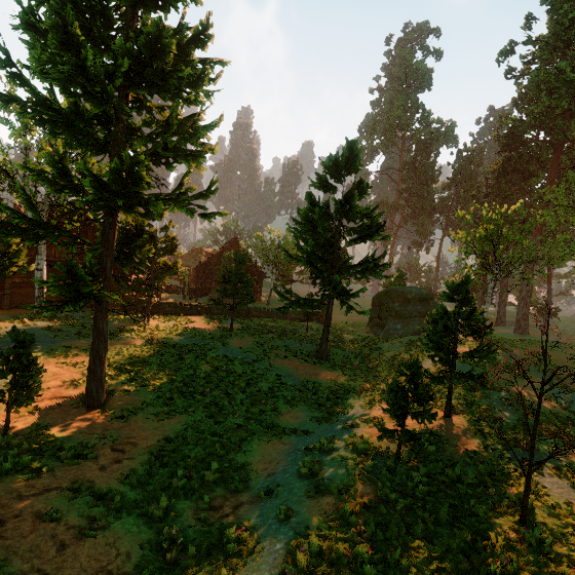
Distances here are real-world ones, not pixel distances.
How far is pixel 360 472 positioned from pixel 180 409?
8.44m

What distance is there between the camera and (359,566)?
6869 millimetres

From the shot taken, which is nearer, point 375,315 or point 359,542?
point 359,542

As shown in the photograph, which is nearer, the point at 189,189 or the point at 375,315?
the point at 189,189

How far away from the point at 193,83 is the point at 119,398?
43.7 feet

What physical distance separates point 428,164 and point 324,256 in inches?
1861

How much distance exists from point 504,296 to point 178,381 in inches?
1630

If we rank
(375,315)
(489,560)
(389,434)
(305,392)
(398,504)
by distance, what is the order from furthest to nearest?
1. (375,315)
2. (305,392)
3. (389,434)
4. (398,504)
5. (489,560)

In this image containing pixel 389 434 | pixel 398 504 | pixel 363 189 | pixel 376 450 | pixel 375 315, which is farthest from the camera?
pixel 375 315

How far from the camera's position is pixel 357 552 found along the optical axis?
22.8ft

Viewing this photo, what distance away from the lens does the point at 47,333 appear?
19.3 metres

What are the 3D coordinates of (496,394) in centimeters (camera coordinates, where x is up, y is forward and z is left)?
(-539, 1597, -1053)

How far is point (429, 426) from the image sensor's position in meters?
13.0

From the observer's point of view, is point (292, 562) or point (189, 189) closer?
point (292, 562)

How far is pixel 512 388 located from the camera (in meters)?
16.6

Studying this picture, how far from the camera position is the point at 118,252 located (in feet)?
49.1

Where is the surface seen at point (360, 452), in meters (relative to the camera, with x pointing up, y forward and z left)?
(-5.60, 11.05, -2.52)

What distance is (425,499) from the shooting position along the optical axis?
8.96m

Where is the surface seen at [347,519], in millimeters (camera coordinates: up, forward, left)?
(-5826, 8195, -1533)

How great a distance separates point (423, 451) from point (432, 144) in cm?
5874

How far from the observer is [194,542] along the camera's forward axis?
317 inches

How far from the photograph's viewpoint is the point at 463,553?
7129 mm

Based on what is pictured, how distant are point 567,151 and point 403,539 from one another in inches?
1891
